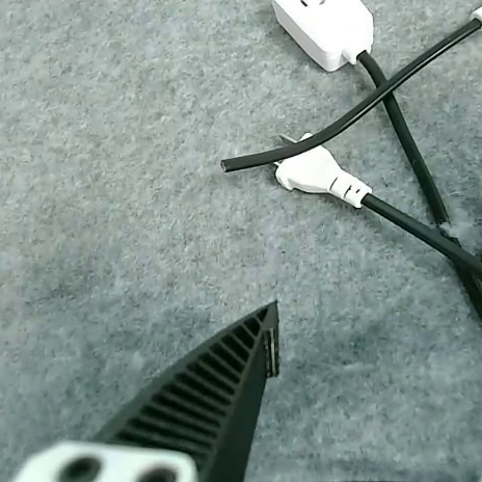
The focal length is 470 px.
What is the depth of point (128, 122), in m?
0.239
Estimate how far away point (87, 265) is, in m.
0.212
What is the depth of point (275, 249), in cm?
19.4
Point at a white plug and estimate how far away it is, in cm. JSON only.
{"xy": [332, 30], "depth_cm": 20.9}
